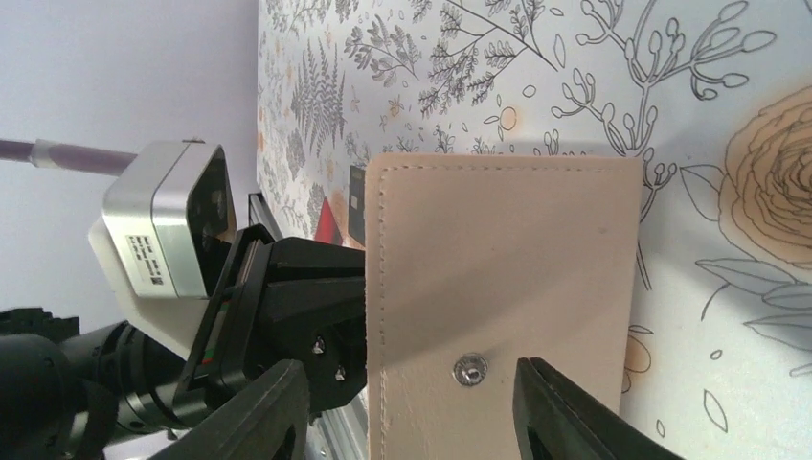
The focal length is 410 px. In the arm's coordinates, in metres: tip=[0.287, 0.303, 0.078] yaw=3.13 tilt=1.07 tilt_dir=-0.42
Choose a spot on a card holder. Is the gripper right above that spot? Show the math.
Card holder: pixel (503, 232)
Spot straight below the gripper: (486, 361)
Error right in the picture ≈ 0.002 m
Error up in the picture ≈ 0.033 m
Picture right, in the arm's axes = (cos(yaw), sin(yaw)) = (cos(3.13), sin(3.13)) = (-1.000, 0.012)
Picture up, in the arm's axes = (-sin(yaw), cos(yaw)) = (-0.012, -1.000)
Move = error right · picture right + error up · picture up = 0.002 · (-1.000, 0.012) + 0.033 · (-0.012, -1.000) = (-0.002, -0.033) m
New position = tip + move = (0.287, 0.303) + (-0.002, -0.033) = (0.285, 0.270) m
Length of the move = √((-0.002)² + (-0.033)²) = 0.033 m
Lined up (within 0.02 m)? 0.033 ≥ 0.02, so no
